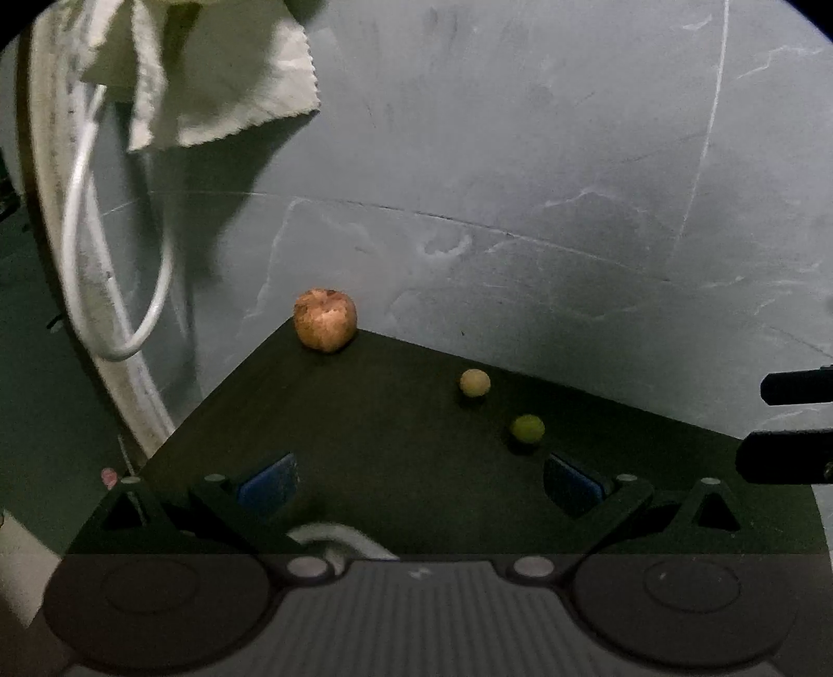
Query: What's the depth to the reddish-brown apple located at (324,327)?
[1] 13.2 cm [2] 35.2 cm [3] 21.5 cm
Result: [2]
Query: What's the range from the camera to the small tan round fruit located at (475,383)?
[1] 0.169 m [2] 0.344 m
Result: [2]
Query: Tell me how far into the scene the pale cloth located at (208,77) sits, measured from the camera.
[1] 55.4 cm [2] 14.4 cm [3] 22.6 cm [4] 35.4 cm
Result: [3]
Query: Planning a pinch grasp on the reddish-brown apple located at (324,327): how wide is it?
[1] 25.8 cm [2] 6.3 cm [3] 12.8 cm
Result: [2]
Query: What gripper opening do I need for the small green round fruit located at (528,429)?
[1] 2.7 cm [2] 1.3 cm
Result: [1]
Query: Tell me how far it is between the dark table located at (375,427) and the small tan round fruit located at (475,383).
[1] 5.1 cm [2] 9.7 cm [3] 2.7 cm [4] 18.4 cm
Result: [2]
